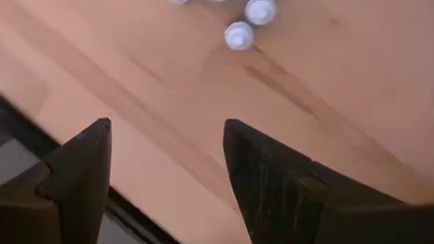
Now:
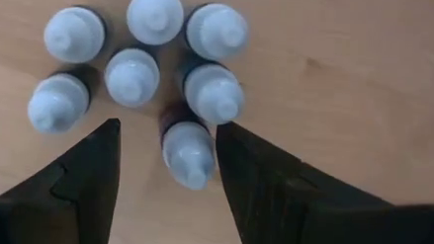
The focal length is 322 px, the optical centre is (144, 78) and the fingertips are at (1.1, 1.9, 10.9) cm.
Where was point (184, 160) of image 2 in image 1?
[233, 36]
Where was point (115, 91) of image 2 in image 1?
out of view
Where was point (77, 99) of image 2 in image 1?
out of view
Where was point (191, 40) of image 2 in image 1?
out of view
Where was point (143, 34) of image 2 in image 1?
out of view
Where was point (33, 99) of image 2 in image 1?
out of view
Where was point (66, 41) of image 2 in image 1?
out of view
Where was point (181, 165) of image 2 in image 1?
[229, 36]
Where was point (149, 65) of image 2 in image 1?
out of view
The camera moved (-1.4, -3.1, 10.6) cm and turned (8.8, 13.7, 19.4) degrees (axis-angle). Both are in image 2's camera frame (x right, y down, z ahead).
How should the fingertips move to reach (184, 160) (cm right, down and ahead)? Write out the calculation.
In image 1: (233, 36)
Lens distortion: small
With the camera's turn undone = (233, 36) rotated by (-8.8, -13.7, -19.4) degrees = (145, 72)
Parallax in y = 72 − 160 = -88 px
Pixels from centre = 72 − 78 = -6 px
Depth = (focal length × move down − pixels from centre × move ahead) ÷ parallax = (322 × (-3.1) − (-6) × 10.6) ÷ (-88) = (-998.2 − (-63.6)) ÷ (-88) = -934.6 ÷ (-88) = 10.6 cm
Right of the camera = (x − centre x) × depth ÷ focal length = (184 − 144) × 10.6 ÷ 322 = 1.3 cm
Down from the camera = (y − centre y) × depth ÷ focal length = (160 − 78) × 10.6 ÷ 322 = 2.7 cm
Offset = (right, down, depth) − fingertips = (1.3, 2.7, 10.6) − (1.1, 1.9, 10.9) = (0.2, 0.8, -0.3) cm
Would the fingertips close on that exact spot? yes
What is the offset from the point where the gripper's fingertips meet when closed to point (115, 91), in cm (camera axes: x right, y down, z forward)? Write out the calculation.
In image 1: out of view, so can't triangulate
Estimated depth ≈ 9.6 cm
Right of the camera = (x − centre x) × depth ÷ focal length = (115 − 144) × 9.6 ÷ 322 = -0.9 cm
Down from the camera = (y − centre y) × depth ÷ focal length = (91 − 78) × 9.6 ÷ 322 = 0.4 cm
Offset = (right, down, depth) − fingertips = (-0.9, 0.4, 9.6) − (1.1, 1.9, 10.9) = (-2.0, -1.5, -1.3) cm
Would the fingertips close on that exact spot? no
